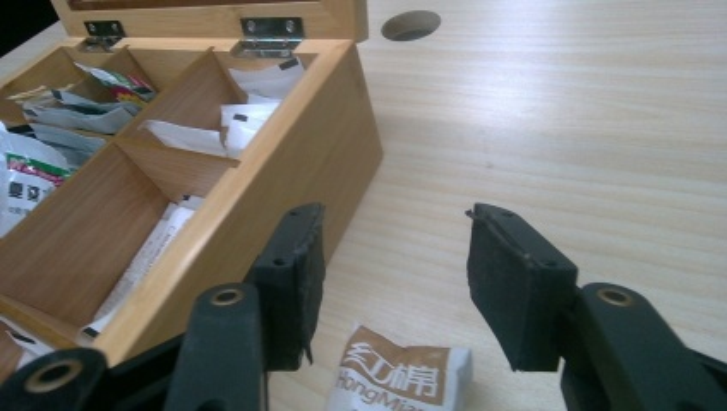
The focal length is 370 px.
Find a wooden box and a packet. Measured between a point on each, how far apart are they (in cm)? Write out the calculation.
Wooden box: at (309, 160), depth: about 15.2 cm
Packet: at (391, 379), depth: about 13.2 cm
Gap across the image: about 8.7 cm
Depth gap = 15.2 - 13.2 = 2.0 cm
Straight-line distance = sqrt(gap across the image^2 + depth gap^2) = sqrt(8.7^2 + 2.0^2) = 8.9 cm
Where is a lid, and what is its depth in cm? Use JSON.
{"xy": [342, 23], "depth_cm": 16.5}
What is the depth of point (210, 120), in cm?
19.6
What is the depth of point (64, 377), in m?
0.05
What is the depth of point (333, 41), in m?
0.17
